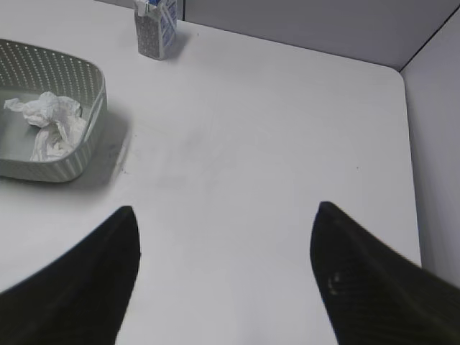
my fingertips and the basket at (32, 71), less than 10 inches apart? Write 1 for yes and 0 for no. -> 0
